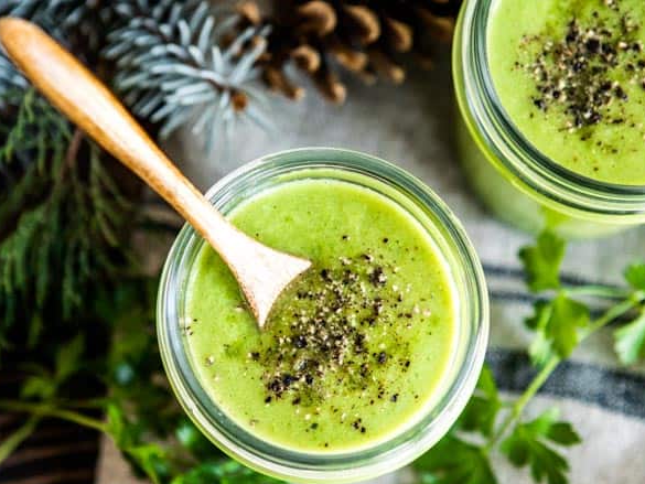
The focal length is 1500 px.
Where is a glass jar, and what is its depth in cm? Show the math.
Position in the image: (455, 367)
Opposite edges: (277, 476), (383, 162)
Size in pixels = √((383 − 277)² + (476 − 162)²) = 331 px
Actual size ≈ 8.6 cm
Distance from the camera = focal length × actual size / size in pixels = 1500 × 8.6 / 331 = 39.0 cm
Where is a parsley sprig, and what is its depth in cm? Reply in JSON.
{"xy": [549, 346], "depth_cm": 43.4}
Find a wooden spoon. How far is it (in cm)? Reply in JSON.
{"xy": [144, 159], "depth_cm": 36.9}
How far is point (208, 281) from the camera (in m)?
0.39
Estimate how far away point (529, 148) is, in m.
0.40
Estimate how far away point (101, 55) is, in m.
0.43
